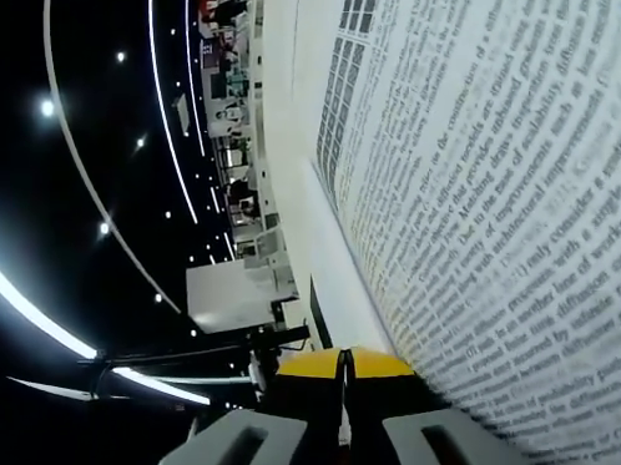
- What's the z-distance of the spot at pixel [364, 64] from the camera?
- 0.080 m
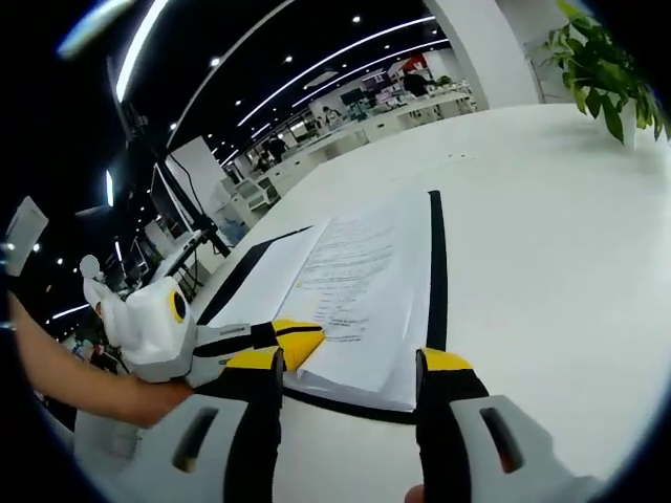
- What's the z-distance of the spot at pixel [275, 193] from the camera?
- 3.132 m
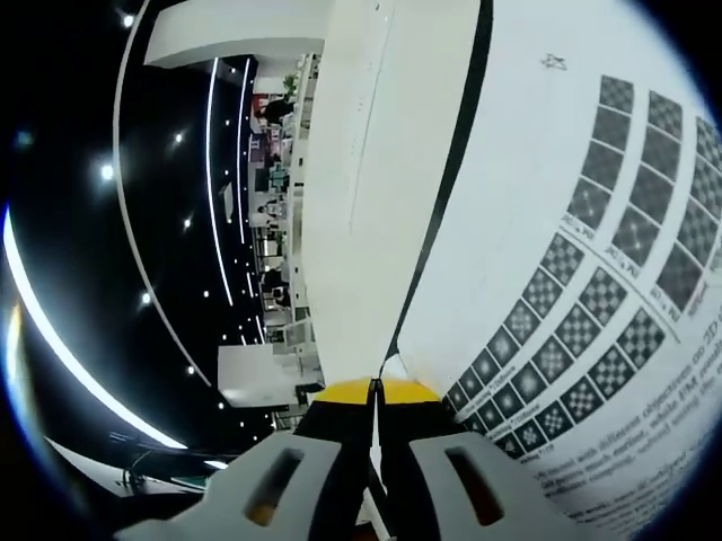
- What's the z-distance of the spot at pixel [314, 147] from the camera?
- 0.499 m
